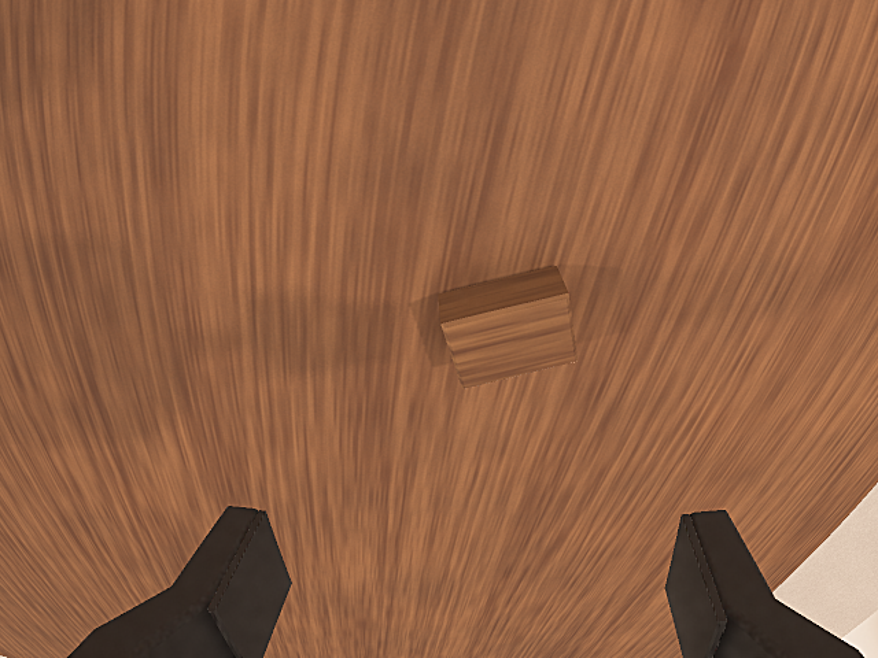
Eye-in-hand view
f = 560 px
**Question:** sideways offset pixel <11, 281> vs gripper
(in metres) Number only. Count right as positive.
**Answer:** -0.184

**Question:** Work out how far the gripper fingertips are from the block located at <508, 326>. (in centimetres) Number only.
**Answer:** 9.1

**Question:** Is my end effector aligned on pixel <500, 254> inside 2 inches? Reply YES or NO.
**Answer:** YES.

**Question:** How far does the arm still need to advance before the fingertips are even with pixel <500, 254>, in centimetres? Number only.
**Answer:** 10.4

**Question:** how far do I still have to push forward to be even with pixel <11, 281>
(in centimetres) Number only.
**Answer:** 7.0

